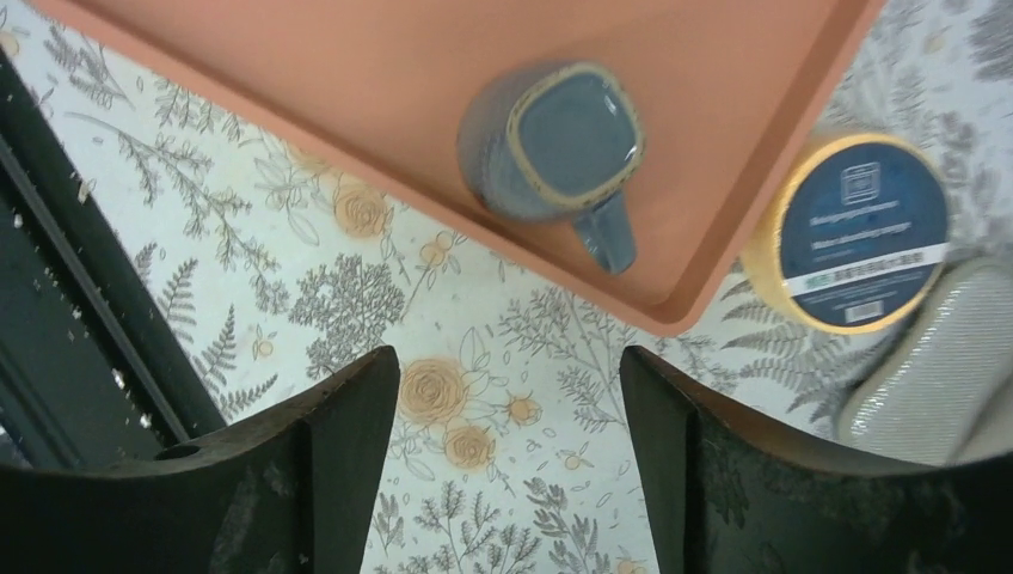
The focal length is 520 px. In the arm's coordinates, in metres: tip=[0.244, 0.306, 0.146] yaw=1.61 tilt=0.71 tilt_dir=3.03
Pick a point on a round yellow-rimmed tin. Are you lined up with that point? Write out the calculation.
Round yellow-rimmed tin: at (773, 266)
Where the gripper would land if it went straight down: (479, 284)
Gap right in the image ≈ 0.148 m
Gap up in the image ≈ 0.011 m
Image right, in the arm's axes = (cos(yaw), sin(yaw)) = (cos(1.61), sin(1.61)) = (-0.039, 0.999)
Image up, in the arm's axes = (-sin(yaw), cos(yaw)) = (-0.999, -0.039)
Move = gap right × image right + gap up × image up = 0.148 × (-0.039, 0.999) + 0.011 × (-0.999, -0.039) = (-0.017, 0.147) m
Target = tip + move = (0.244, 0.306) + (-0.017, 0.147) = (0.227, 0.453) m
Length of the move = √((-0.017)² + 0.147²) = 0.148 m
Lined up (within 0.02 m)? 0.148 ≥ 0.02, so no
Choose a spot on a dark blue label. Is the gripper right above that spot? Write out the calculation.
Dark blue label: at (863, 215)
Where the gripper would land if it went straight down: (479, 284)
Gap right in the image ≈ 0.193 m
Gap up in the image ≈ 0.035 m
Image right, in the arm's axes = (cos(yaw), sin(yaw)) = (cos(1.61), sin(1.61)) = (-0.039, 0.999)
Image up, in the arm's axes = (-sin(yaw), cos(yaw)) = (-0.999, -0.039)
Move = gap right × image right + gap up × image up = 0.193 × (-0.039, 0.999) + 0.035 × (-0.999, -0.039) = (-0.042, 0.191) m
Target = tip + move = (0.244, 0.306) + (-0.042, 0.191) = (0.202, 0.497) m
Length of the move = √((-0.042)² + 0.191²) = 0.196 m
Lined up (within 0.02 m)? 0.196 ≥ 0.02, so no
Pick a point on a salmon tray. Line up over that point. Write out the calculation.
Salmon tray: at (358, 72)
Where the gripper would land if it went straight down: (479, 284)
Gap right in the image ≈ -0.055 m
Gap up in the image ≈ 0.102 m
Image right, in the arm's axes = (cos(yaw), sin(yaw)) = (cos(1.61), sin(1.61)) = (-0.039, 0.999)
Image up, in the arm's axes = (-sin(yaw), cos(yaw)) = (-0.999, -0.039)
Move = gap right × image right + gap up × image up = -0.055 × (-0.039, 0.999) + 0.102 × (-0.999, -0.039) = (-0.100, -0.059) m
Target = tip + move = (0.244, 0.306) + (-0.100, -0.059) = (0.144, 0.247) m
Length of the move = √((-0.100)² + (-0.059)²) = 0.116 m
Lined up to begin with (within 0.02 m)? 0.116 ≥ 0.02, so no
